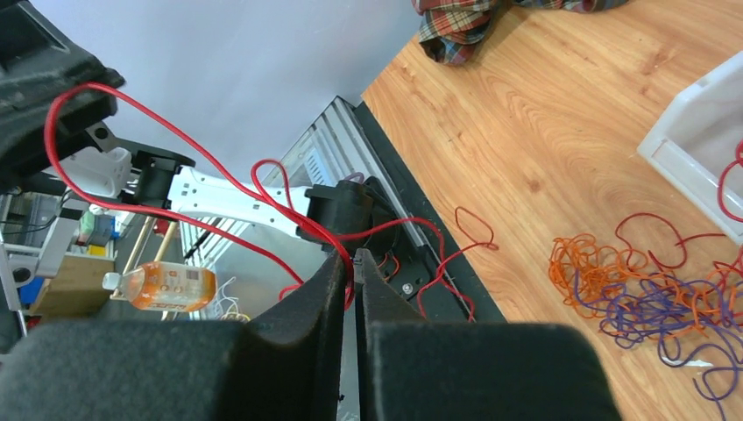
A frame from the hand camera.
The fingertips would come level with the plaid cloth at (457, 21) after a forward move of 0.41 m.
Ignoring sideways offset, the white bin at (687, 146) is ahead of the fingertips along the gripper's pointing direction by 0.18 m.
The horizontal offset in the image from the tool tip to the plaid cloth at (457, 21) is 0.12 m to the right.
